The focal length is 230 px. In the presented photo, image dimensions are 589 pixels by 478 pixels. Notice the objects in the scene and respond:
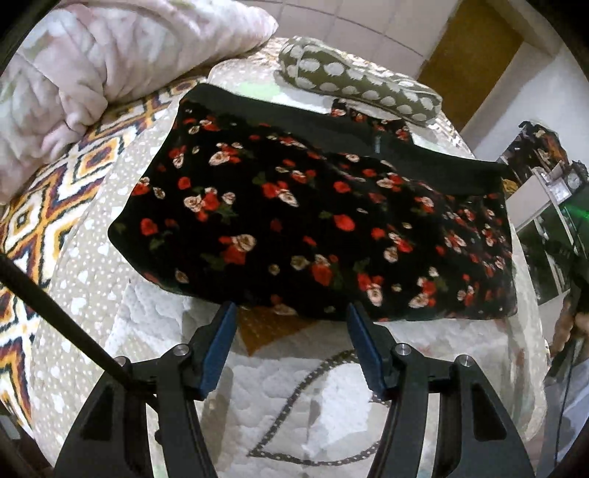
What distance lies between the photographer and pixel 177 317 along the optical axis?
0.147 meters

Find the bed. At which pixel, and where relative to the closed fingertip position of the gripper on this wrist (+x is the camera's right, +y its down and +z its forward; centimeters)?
[313, 386], offset (1.6, 7.1, 1.7)

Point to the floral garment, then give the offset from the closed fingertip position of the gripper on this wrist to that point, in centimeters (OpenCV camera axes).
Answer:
(313, 221), offset (1.4, -5.2, 2.3)

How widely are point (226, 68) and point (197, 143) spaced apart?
15.41 inches

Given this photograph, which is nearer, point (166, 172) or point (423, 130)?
point (166, 172)

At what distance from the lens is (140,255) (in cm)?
11.5

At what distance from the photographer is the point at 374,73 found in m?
0.387

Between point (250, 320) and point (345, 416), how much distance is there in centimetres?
11.0

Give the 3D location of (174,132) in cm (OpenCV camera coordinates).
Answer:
(-10.8, -10.4, 16.8)

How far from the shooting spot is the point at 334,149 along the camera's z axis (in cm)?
25.0

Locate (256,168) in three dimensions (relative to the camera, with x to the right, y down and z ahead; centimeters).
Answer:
(-2.8, -6.0, 16.4)

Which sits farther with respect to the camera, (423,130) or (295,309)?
(423,130)

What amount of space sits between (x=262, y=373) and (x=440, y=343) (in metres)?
0.186

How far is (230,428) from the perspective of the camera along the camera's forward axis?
115 millimetres

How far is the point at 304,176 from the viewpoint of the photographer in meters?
0.174

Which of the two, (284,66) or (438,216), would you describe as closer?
(438,216)

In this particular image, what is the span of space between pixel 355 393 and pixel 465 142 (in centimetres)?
344.0

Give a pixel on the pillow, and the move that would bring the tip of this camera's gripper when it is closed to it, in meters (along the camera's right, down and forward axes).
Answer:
(361,81), offset (0.147, -0.388, 0.241)

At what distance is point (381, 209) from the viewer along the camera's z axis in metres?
0.177

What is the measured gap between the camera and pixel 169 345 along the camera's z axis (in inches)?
5.31
